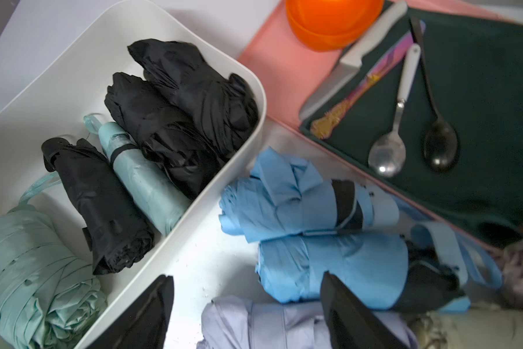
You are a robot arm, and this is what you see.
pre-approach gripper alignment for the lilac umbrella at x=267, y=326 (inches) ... right: 0.7 and down: 4.0
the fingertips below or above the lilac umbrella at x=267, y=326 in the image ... above
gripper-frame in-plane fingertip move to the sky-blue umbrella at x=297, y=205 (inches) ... right: 1.9 and down: 0.9
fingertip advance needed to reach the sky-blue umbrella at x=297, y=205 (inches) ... 3.6
